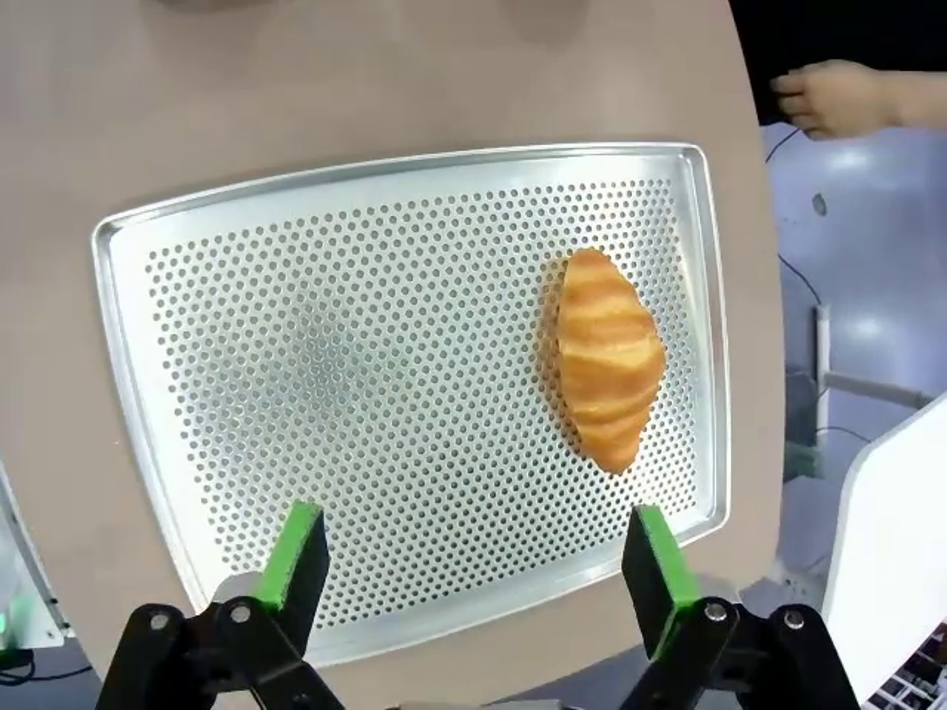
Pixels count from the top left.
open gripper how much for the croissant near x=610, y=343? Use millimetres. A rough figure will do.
66
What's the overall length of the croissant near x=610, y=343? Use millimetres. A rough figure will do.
138
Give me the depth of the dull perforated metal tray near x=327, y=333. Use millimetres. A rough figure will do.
300
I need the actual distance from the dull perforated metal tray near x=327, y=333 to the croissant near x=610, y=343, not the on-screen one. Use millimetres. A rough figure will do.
163
